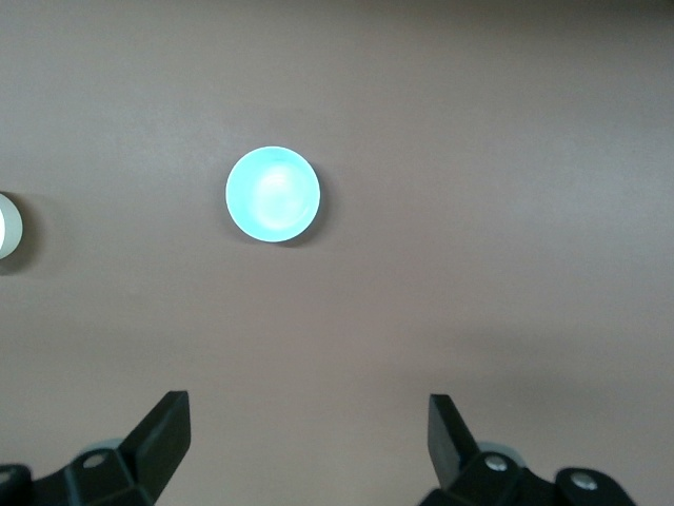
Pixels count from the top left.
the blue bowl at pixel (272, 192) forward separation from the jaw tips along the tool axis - 410 millimetres
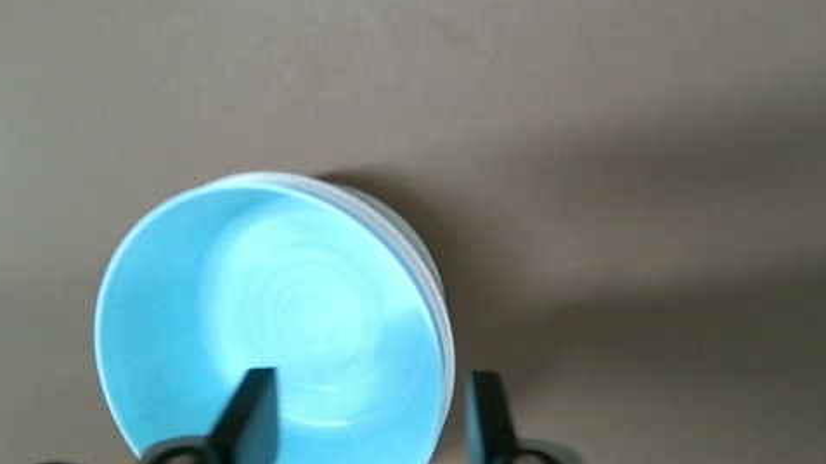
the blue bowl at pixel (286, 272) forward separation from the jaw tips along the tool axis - 88 millimetres
